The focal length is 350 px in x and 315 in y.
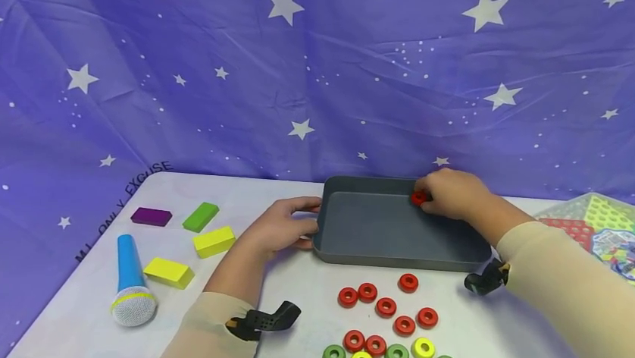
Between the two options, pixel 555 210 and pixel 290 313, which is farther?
pixel 555 210

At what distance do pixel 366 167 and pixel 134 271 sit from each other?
414 mm

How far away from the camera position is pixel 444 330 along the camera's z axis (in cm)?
44.5

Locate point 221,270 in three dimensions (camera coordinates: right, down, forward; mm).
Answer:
(-119, 127, 439)

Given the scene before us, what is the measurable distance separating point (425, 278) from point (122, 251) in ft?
1.552

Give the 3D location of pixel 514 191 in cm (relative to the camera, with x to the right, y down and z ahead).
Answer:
(36.5, 2.6, 61.3)

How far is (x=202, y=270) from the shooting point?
1.782 ft

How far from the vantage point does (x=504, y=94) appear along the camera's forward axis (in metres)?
0.463

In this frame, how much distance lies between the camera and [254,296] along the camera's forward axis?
44.8 cm

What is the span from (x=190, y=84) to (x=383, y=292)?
17.90 inches

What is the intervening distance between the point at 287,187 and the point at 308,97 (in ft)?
0.688

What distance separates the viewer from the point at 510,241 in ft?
1.271

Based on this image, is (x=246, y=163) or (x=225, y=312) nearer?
(x=225, y=312)

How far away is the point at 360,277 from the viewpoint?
0.506m

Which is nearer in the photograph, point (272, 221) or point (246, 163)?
point (272, 221)

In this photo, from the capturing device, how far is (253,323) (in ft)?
1.331

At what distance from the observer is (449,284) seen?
1.625 ft

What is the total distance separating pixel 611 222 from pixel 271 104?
0.607m

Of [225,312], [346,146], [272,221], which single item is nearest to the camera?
[225,312]

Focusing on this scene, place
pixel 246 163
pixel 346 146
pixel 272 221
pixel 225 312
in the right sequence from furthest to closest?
pixel 246 163
pixel 346 146
pixel 272 221
pixel 225 312

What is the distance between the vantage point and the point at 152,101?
61.6 cm

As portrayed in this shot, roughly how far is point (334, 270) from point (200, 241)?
21.1 centimetres

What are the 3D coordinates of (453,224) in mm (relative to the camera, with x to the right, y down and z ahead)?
(231, 84, 567)
